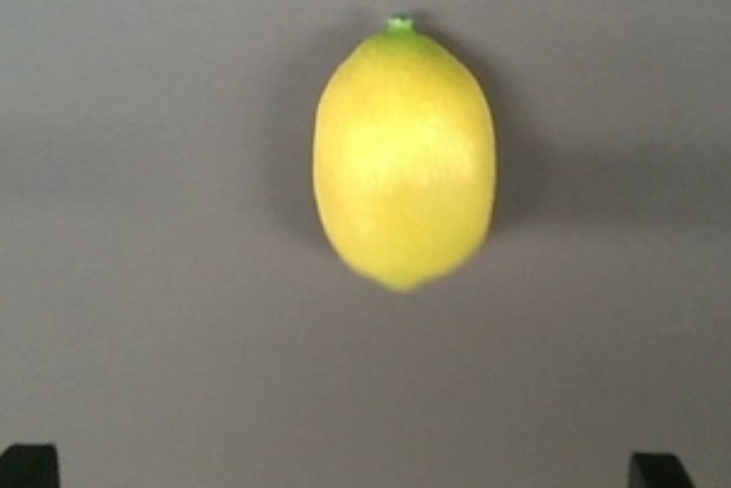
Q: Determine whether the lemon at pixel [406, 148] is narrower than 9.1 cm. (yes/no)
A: yes
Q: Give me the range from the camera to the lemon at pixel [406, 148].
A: ~30.9 cm
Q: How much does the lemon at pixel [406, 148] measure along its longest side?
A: ~9.5 cm
